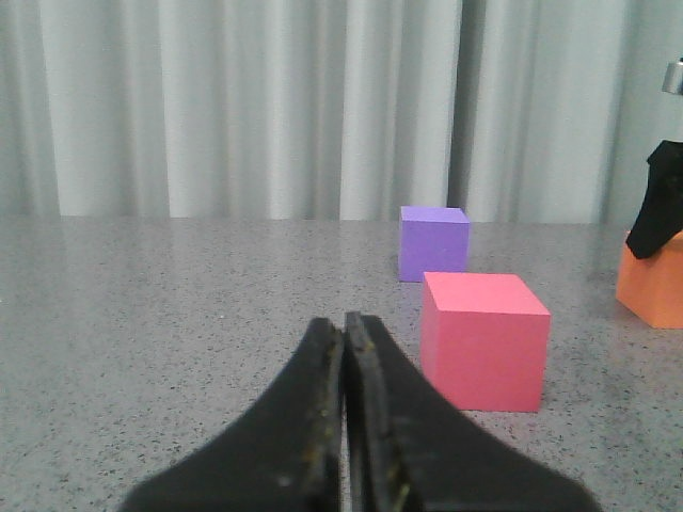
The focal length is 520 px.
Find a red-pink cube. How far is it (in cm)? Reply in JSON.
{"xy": [485, 322], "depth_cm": 28.4}
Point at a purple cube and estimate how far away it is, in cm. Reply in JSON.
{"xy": [434, 234], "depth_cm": 47.9}
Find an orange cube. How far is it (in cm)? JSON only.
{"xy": [651, 282], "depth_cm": 41.0}
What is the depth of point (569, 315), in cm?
42.8
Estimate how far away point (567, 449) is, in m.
0.268
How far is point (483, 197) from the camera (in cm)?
72.2
